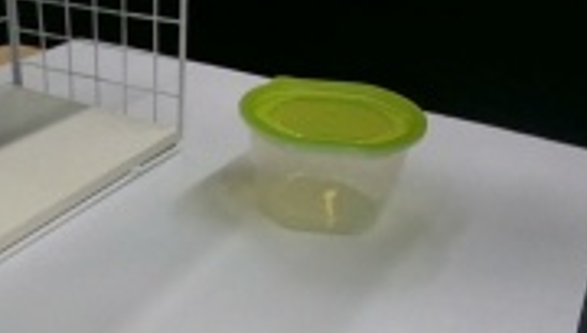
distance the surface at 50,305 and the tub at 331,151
Approximately 6.3 inches
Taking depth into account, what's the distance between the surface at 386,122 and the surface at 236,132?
Approximately 5.8 inches
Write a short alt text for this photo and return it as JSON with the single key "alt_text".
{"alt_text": "A clear plastic container with a green lid on a white table, near a wire grid"}
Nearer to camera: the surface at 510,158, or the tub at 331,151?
The tub at 331,151
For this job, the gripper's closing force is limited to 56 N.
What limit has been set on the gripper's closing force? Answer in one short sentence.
The closing force is limited to 56 N.
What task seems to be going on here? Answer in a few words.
Possibly approaching a lidded container
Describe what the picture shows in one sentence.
A see-through plastic container with a lime green lid sits on a white surface beside a white wire grid, against a dark background.
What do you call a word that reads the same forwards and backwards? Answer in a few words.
A palindrome
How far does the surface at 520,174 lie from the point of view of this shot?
Approximately 20.4 inches
